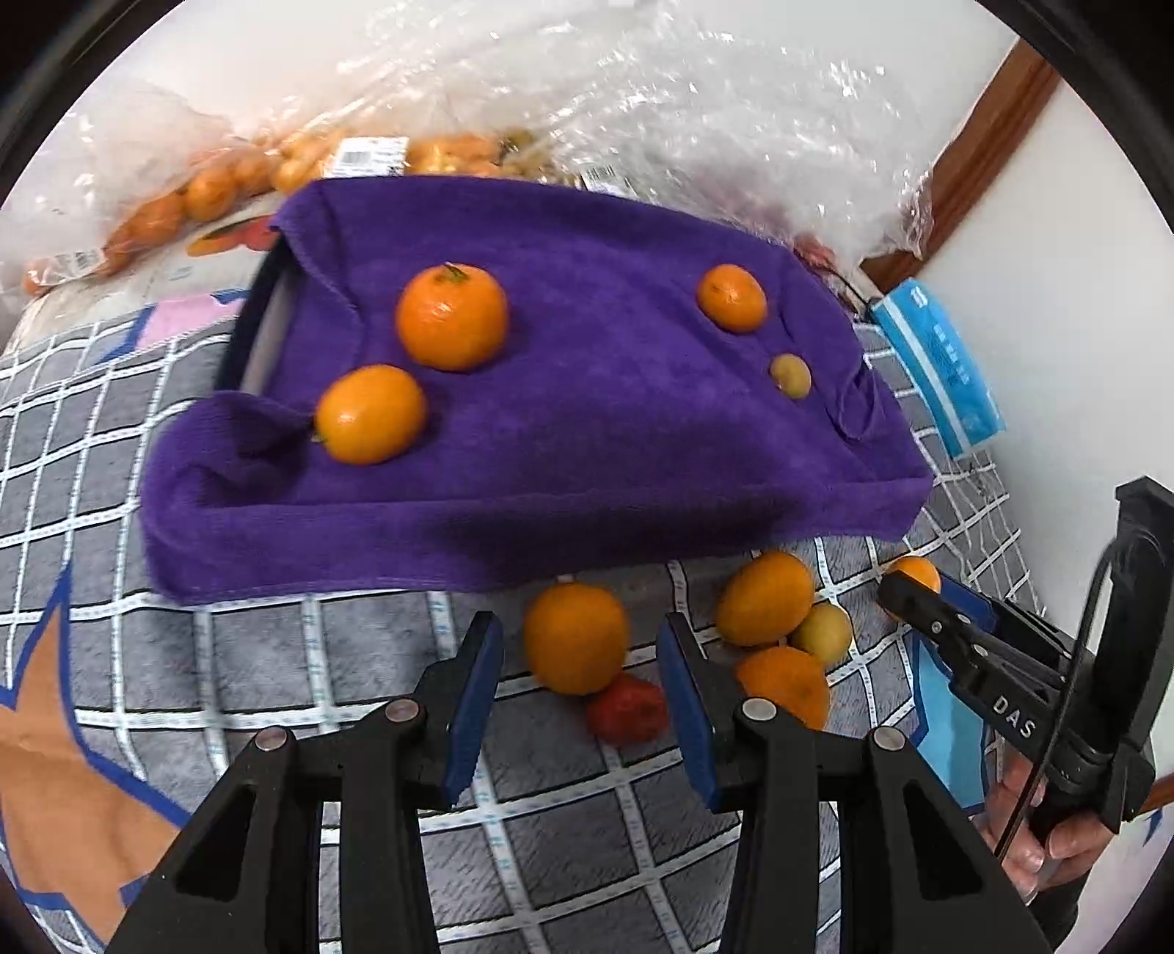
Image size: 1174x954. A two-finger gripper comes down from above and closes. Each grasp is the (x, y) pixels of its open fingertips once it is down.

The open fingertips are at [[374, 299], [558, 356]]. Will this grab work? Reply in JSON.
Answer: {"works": true}

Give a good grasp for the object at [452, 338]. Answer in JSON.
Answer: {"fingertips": [[349, 332], [554, 355]]}

